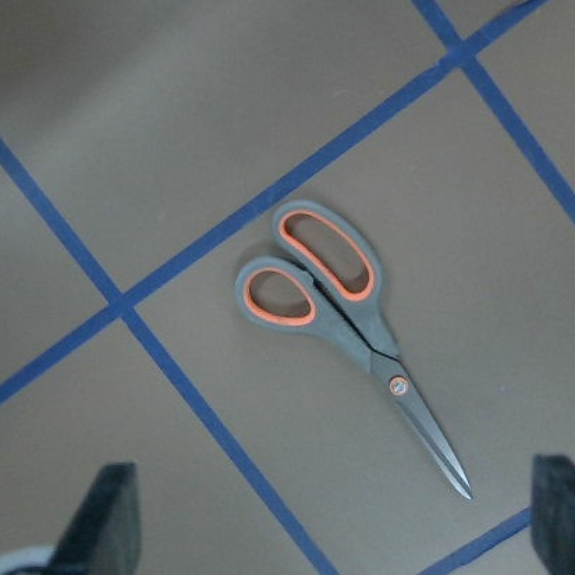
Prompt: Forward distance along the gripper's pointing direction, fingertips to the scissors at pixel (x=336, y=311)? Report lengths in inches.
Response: About 8.0 inches.

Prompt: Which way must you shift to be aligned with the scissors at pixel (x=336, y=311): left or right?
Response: Right.

